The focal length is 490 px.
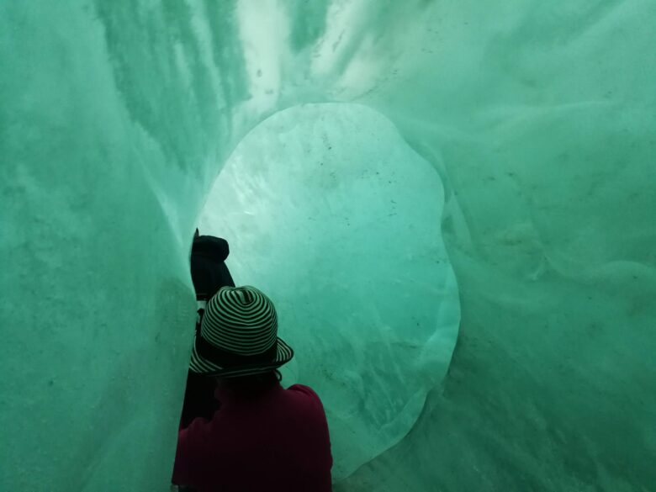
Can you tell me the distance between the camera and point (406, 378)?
1.46 metres

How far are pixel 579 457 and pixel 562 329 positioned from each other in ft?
0.94

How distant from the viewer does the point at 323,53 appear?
1.08 m

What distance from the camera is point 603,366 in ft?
3.12

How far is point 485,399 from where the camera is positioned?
1.24m

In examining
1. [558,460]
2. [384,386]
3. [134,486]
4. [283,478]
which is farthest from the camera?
[384,386]

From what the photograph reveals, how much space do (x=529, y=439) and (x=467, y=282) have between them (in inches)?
15.2

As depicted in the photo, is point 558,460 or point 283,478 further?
point 558,460

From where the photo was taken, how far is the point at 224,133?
3.41ft

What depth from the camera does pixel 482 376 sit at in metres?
1.24

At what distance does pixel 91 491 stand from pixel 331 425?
1.13 m

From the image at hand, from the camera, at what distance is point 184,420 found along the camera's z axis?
1272 millimetres

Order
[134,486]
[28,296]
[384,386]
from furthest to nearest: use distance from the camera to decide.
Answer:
[384,386]
[134,486]
[28,296]

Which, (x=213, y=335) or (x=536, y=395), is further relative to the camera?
(x=536, y=395)

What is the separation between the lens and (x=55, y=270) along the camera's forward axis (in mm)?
478

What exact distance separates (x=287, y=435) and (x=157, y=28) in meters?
0.71

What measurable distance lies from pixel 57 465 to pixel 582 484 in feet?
3.37

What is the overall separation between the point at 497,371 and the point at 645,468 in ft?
1.13

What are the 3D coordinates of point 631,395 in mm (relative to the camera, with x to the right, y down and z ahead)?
(565, 279, 915)

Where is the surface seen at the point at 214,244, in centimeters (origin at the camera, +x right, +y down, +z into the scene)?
(-32, 0, 136)

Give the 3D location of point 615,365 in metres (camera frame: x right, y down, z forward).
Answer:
(0.54, 0.23, 0.93)

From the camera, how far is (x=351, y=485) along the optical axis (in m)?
1.55

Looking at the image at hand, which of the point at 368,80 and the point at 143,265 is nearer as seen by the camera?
the point at 143,265
